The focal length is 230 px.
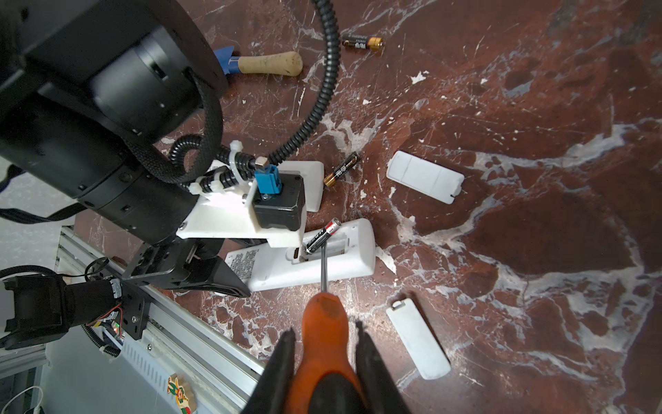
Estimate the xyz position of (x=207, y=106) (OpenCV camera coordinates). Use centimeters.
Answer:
(-6.2, -5.2, 12.6)

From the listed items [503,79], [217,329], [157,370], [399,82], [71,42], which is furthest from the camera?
[157,370]

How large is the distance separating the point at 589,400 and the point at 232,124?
1.351 feet

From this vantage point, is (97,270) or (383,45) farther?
(97,270)

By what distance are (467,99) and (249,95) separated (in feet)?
0.83

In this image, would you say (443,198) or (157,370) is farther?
(157,370)

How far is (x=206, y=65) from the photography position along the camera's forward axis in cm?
13.6

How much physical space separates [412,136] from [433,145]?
0.02 meters

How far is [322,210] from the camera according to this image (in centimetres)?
25.0

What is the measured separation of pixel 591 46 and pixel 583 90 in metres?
0.03

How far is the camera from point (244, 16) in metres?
0.32

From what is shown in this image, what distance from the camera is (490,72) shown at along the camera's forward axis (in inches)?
7.44

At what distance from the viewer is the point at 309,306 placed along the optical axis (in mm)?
97

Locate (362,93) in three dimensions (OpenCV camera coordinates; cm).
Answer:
(4.1, -11.0, 23.8)

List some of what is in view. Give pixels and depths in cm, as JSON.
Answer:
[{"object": "remote control", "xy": [343, 261], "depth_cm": 19.3}, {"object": "orange-handled screwdriver", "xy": [324, 323], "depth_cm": 8.6}]

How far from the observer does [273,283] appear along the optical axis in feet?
0.75

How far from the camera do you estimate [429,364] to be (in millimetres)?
193

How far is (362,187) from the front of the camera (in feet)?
0.76
